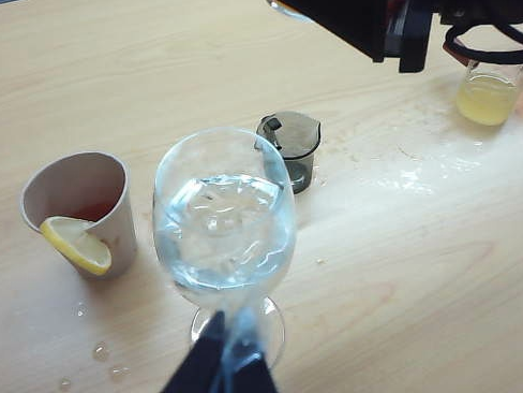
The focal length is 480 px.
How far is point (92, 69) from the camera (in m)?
0.589
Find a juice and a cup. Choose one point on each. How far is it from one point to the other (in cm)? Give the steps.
Juice: at (486, 98), depth ≈ 52.0 cm
Cup: at (83, 186), depth ≈ 40.1 cm
Difference across the image ≈ 39.0 cm
Depth difference = 52.0 − 40.1 = 11.9 cm
Total distance = √(difference across the image² + depth difference²) = √(39.0² + 11.9²) = 40.8 cm
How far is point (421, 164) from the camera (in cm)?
49.6
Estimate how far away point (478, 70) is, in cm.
53.6
